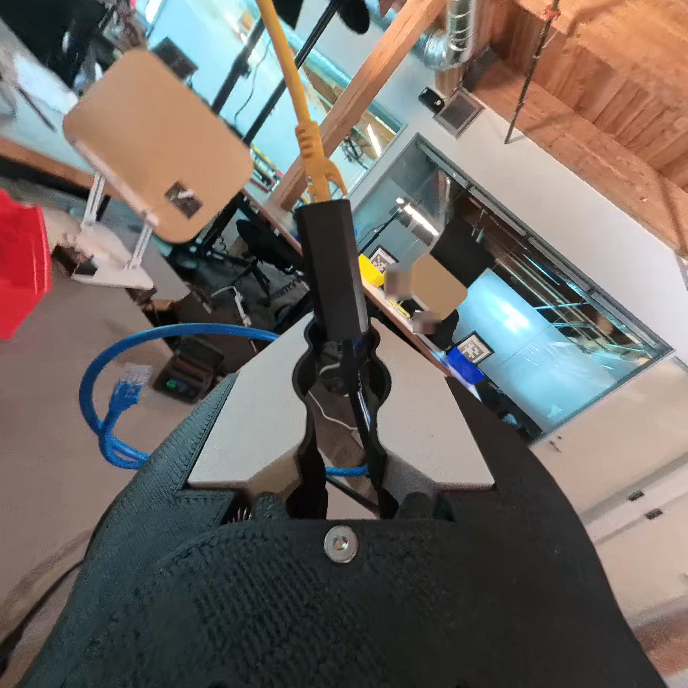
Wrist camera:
From where this photo was taken, how far away is the spot at (544,84)? Report lengths in m.
=> 3.02
Give me the range from the camera to the spot at (39,372). Report lengths in m.
=> 0.38
Could you work out the distance between the spot at (39,372) and the spot at (380,158)? Report lengths in m.
=> 4.26
Checking: how far is the spot at (60,613) from my camera right now? Report lengths in m.
=> 0.26
What distance separates the spot at (380,158) from the camera? Report lengths in m.
=> 3.75
From where this photo was taken, how far away is the spot at (170,24)? Report lengths in m.
=> 4.14
What's the distance from my viewpoint to the spot at (193,262)? Report lengths in m.
=> 2.23
